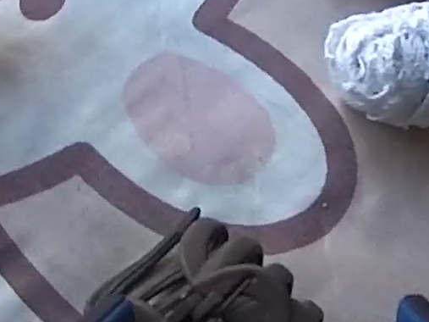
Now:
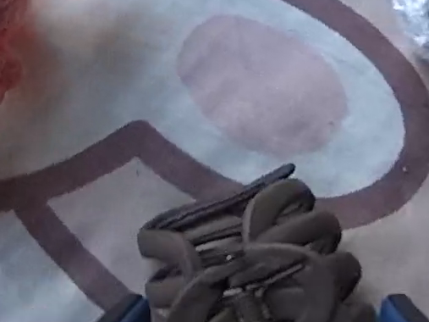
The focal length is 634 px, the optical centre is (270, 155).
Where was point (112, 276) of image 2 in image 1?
[47, 283]
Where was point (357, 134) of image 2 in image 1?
[283, 170]
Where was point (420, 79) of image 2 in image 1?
[345, 124]
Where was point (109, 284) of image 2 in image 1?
[44, 289]
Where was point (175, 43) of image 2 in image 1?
[122, 75]
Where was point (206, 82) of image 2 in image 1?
[147, 112]
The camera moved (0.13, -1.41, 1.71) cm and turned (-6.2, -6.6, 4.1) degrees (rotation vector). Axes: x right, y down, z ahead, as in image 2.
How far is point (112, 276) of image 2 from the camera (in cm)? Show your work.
Same point in image 1: (47, 283)
Lens distortion: too large to triangulate
Depth by eye ~ 20.2 cm
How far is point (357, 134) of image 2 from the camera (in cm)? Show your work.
Same point in image 1: (283, 170)
Lens distortion: small
Without the rotation = (283, 170) rotated by (6.2, 6.6, -4.1) degrees = (355, 97)
Shift in y = 97 - 134 = -37 px
Pixels from centre = 97 - 155 = -58 px
Depth = (focal length * move down - pixels from centre * move ahead) / shift = (634 * (-1.41) - (-58) * 1.71) / (-37) = (-893.94 - (-99.18)) / (-37) = -794.76 / (-37) = 21.5 cm
